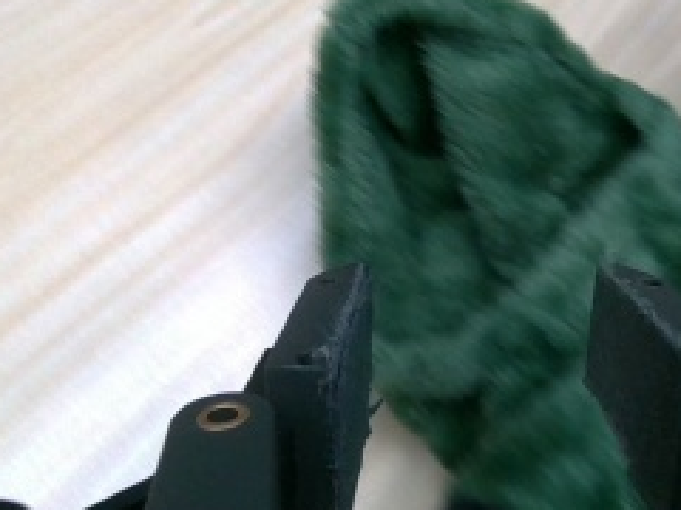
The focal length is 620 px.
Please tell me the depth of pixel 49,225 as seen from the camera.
21.4 centimeters.
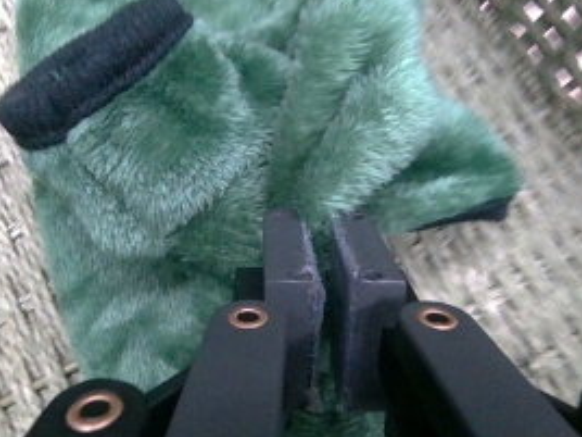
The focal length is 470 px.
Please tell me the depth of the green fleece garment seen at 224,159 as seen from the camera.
12.7 centimeters.
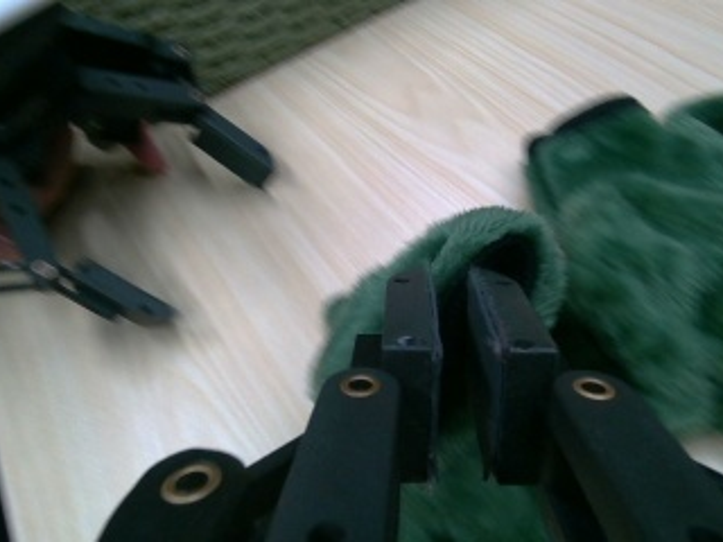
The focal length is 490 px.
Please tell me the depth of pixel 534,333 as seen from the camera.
7.2 centimeters.
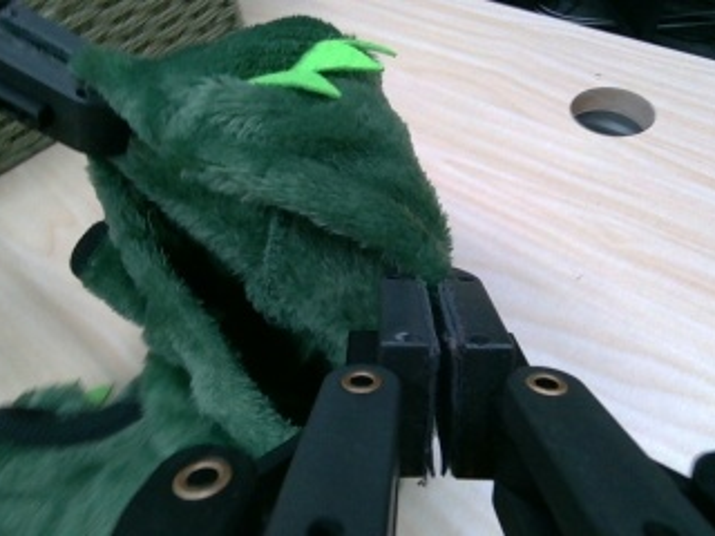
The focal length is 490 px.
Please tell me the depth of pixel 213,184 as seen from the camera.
12.2 centimeters.
